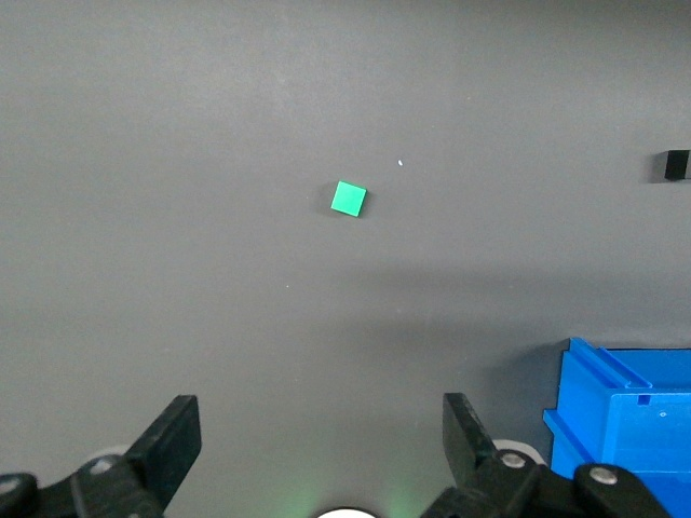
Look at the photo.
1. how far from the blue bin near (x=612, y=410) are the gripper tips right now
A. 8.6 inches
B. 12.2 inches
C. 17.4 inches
C
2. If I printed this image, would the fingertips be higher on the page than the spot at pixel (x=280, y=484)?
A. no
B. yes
B
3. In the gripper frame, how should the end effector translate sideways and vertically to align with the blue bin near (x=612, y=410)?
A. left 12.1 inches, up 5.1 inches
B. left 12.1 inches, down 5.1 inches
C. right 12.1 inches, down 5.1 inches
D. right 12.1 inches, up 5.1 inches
C
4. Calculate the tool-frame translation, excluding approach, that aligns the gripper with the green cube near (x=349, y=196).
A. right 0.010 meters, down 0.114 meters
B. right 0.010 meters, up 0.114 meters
B
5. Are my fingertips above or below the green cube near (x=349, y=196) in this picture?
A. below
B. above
A
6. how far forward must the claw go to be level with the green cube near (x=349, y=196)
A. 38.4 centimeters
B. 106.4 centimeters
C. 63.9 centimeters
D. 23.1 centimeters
A
